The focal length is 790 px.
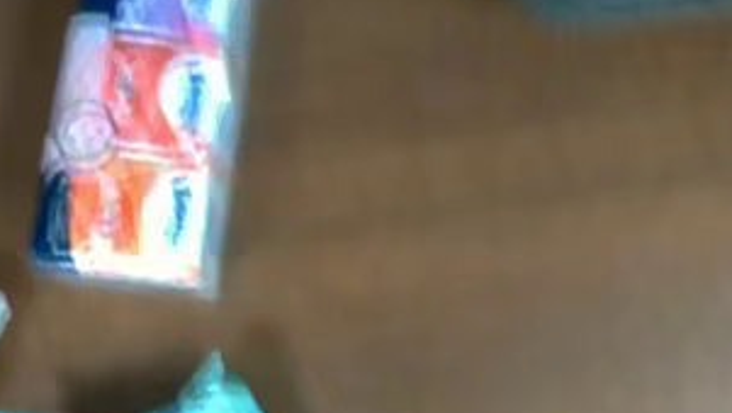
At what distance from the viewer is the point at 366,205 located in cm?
40.2

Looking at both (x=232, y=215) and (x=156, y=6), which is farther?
(x=232, y=215)

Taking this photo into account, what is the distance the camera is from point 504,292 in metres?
0.390

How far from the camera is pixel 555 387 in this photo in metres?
0.379

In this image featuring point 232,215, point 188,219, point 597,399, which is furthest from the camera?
point 232,215

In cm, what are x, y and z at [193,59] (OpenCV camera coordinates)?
(-7.6, -6.6, 36.4)

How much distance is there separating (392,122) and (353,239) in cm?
6.4

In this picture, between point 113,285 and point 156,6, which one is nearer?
point 156,6

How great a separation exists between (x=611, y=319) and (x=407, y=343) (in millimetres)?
103

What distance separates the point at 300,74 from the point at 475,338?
0.535 feet

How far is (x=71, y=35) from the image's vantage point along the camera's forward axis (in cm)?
37.1

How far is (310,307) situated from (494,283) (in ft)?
0.303

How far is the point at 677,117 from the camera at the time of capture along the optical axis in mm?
406

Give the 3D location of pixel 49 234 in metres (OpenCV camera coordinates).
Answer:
(-0.133, 0.012, 0.350)

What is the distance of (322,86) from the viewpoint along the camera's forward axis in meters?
0.416

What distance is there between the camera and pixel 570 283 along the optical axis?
15.35 inches

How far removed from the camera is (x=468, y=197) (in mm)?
401

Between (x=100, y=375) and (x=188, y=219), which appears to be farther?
(x=100, y=375)

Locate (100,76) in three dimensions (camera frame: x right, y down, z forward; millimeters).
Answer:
(-115, -57, 362)

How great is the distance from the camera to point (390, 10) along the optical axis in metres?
0.424

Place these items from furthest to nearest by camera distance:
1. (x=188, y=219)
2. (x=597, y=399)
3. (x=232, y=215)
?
1. (x=232, y=215)
2. (x=597, y=399)
3. (x=188, y=219)

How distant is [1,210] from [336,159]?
0.546 ft

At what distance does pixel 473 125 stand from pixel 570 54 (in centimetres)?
6.6
